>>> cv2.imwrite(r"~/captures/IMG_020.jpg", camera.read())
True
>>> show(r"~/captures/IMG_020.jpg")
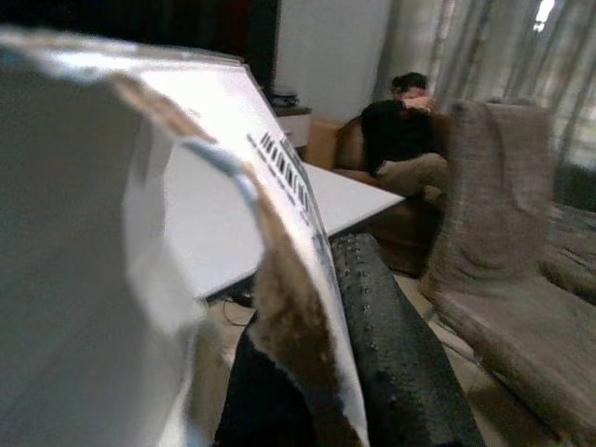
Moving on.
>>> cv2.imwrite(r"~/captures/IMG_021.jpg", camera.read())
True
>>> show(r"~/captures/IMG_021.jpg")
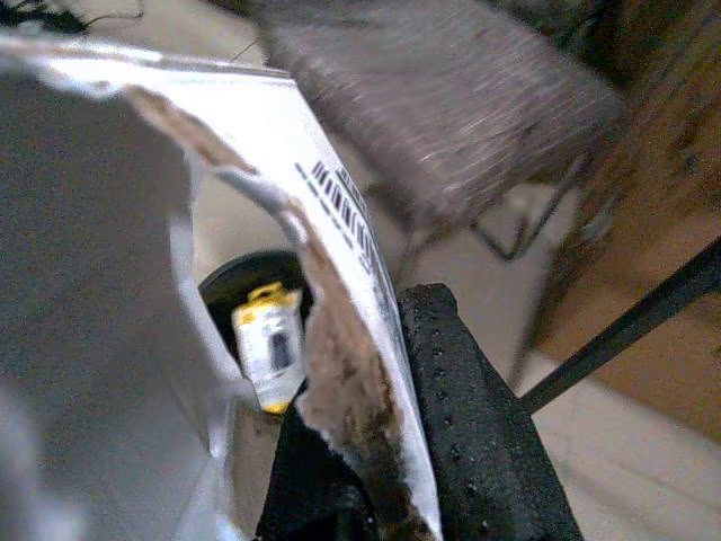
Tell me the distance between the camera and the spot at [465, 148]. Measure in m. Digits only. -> 0.564
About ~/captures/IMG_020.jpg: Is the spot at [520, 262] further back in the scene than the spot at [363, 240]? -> Yes
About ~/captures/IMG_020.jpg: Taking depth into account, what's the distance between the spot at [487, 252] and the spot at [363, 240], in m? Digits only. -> 1.043
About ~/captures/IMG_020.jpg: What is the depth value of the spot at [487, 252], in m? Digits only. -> 1.001
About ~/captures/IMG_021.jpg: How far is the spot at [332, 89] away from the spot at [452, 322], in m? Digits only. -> 0.613
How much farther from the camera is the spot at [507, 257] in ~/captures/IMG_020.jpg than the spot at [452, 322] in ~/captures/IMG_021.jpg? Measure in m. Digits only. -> 0.956
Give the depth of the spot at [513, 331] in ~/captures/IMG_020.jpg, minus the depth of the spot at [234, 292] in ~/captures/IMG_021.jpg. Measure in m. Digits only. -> 0.205
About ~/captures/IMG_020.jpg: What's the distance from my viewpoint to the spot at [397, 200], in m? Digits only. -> 0.746
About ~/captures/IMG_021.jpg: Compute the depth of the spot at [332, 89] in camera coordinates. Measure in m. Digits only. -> 0.633
